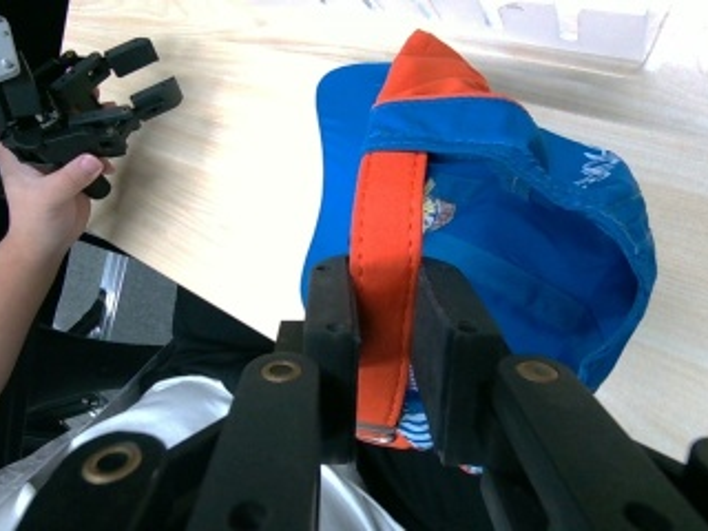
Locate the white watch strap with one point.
This photo doesn't show any white watch strap.
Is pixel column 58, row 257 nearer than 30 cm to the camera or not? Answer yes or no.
no
